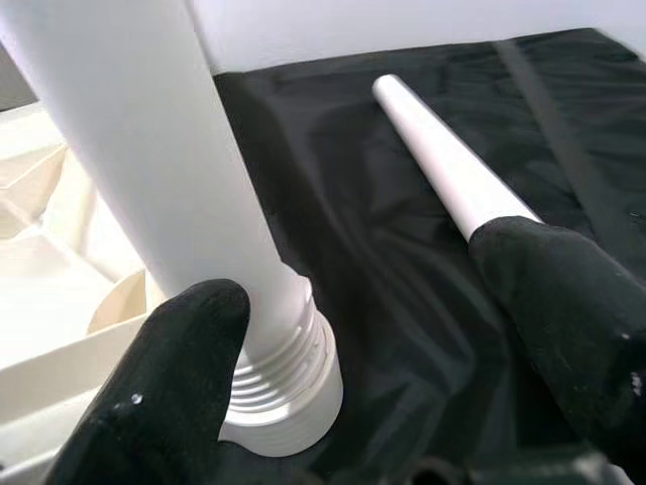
Please verify whether the lens is less than 30 mm from the spot at (91,91).
nope

Estimate depth: the spot at (140,372). Measure in mm. Reply in plain English.
Maybe 63 mm.

Range to the spot at (595,262), in mm? Reply in plain English.
68 mm.

What distance separates the spot at (272,115) from the spot at (140,372), in mm? Reply in plain English.
roughly 309 mm

Is the spot at (561,375) located more distant from the camera compared to the spot at (508,440)?
nope

Does the spot at (250,53) lie farther from the camera than the spot at (272,115)?
yep

